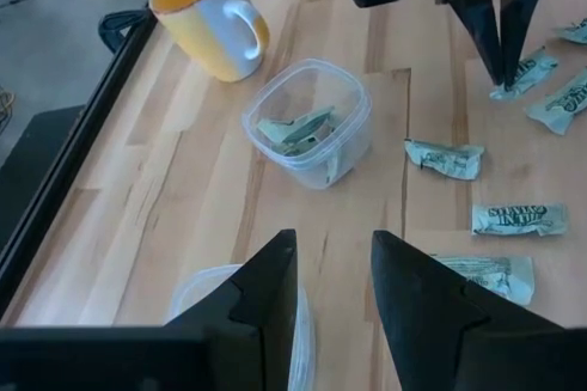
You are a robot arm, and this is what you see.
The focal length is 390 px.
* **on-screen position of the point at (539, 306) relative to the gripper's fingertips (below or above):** Below.
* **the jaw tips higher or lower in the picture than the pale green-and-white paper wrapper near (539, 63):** Lower.
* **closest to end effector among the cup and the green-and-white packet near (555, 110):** The green-and-white packet.
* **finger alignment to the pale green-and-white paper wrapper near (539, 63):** Right by 6.8in, then up by 1.5in.
